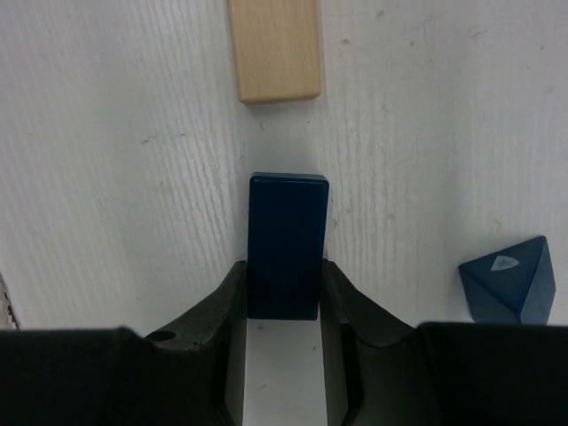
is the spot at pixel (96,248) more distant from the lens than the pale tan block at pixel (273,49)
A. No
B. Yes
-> B
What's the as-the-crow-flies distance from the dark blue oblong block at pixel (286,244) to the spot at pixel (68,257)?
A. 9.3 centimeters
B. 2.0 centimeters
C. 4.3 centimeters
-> A
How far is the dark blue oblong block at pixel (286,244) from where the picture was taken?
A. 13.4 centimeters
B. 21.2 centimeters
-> A
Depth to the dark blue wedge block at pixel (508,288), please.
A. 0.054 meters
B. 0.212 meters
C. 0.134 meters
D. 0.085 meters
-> C
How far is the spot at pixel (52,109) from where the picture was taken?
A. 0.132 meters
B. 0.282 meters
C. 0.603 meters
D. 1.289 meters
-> A
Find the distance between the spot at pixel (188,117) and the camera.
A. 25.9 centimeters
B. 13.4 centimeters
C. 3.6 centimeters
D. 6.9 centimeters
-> B
